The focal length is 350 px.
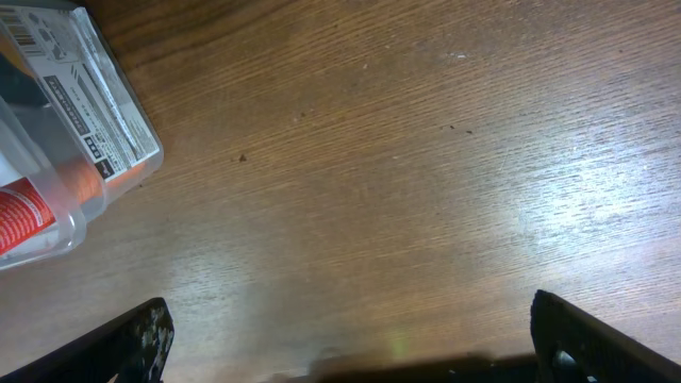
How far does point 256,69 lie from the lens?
215mm

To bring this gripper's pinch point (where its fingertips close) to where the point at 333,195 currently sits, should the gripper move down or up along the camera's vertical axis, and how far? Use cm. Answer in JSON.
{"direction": "up", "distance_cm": 3.1}

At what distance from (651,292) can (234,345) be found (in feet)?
1.123

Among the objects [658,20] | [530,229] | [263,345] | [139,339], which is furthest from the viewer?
[263,345]

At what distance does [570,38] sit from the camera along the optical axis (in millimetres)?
186

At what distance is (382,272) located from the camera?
0.269 m

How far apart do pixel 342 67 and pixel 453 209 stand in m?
0.120

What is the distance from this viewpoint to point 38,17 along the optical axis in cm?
17.7

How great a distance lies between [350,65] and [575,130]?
0.140 metres

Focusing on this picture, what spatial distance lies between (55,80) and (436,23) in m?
0.204

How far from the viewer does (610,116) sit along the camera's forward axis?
20.0cm

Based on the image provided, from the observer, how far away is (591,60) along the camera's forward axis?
18.9cm

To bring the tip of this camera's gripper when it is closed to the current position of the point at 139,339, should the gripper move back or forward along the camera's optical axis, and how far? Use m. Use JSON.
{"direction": "back", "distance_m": 0.021}

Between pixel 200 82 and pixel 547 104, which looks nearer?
pixel 547 104

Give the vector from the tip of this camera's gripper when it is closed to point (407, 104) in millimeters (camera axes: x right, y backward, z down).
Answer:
(43, -117, -87)

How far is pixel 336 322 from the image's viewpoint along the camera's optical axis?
0.298 metres

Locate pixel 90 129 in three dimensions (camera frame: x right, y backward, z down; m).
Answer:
(-0.135, -0.187, -0.034)

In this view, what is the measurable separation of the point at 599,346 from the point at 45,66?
24.4 centimetres

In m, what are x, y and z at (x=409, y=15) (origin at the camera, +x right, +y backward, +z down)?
(0.040, -0.191, -0.098)

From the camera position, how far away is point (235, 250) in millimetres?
278

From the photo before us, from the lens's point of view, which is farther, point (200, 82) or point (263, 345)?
point (263, 345)

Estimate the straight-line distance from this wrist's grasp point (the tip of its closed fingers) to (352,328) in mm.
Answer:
220

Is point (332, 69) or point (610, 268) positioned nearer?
point (332, 69)

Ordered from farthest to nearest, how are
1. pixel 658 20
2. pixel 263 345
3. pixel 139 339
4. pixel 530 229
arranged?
1. pixel 263 345
2. pixel 530 229
3. pixel 658 20
4. pixel 139 339

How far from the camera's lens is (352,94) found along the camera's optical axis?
0.701 feet

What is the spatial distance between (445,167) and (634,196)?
0.395 feet

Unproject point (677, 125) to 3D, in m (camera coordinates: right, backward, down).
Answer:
(0.196, -0.197, -0.038)
